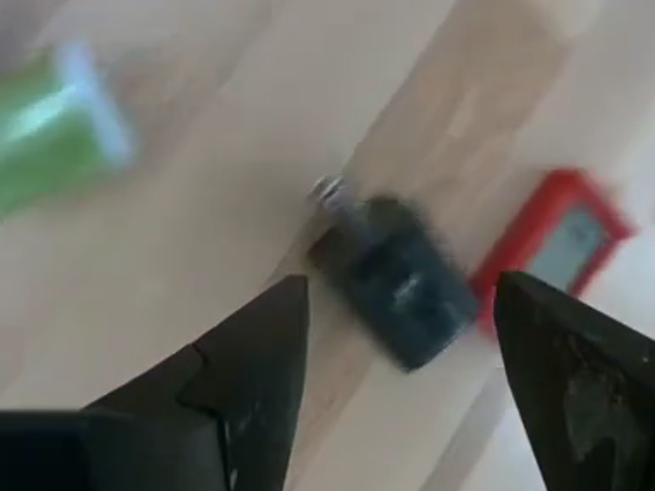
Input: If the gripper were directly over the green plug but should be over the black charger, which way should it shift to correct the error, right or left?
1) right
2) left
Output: 1
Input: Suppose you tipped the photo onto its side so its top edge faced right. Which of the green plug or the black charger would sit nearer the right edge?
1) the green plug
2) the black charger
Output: 1
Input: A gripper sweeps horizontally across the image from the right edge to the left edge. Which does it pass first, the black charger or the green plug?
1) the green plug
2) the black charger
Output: 2
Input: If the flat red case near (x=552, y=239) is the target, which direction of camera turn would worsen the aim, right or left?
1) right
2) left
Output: 2
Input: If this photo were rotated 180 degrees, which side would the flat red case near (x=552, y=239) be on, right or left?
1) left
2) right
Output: 1
